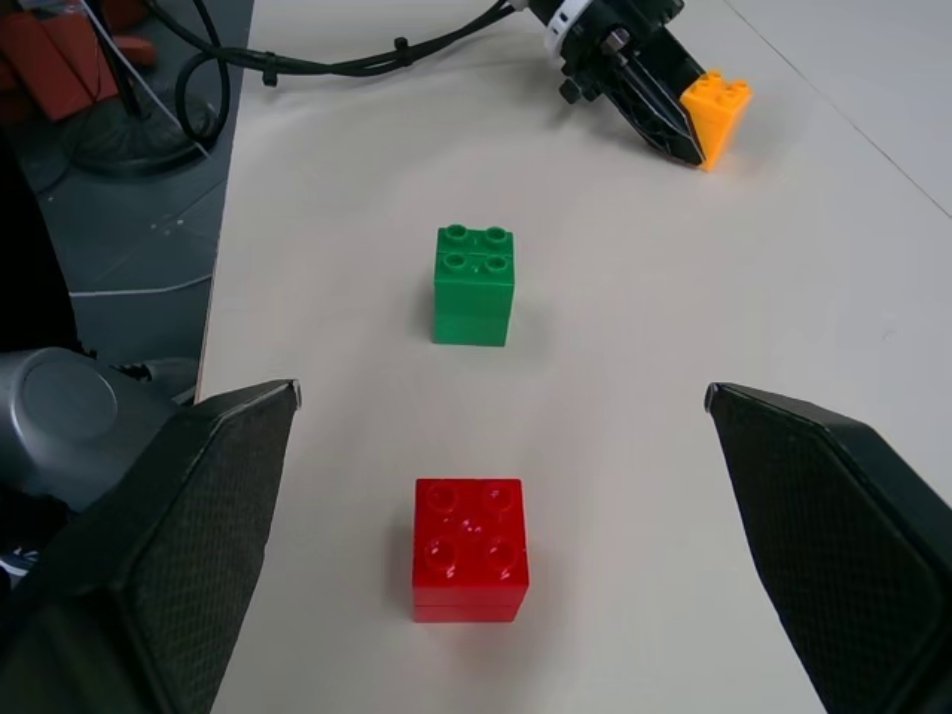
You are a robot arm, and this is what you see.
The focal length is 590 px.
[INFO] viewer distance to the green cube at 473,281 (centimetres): 21.8
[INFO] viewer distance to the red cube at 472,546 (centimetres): 15.3
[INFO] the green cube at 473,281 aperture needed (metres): 0.030
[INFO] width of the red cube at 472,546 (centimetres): 3.0
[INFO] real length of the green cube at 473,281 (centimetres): 4.6
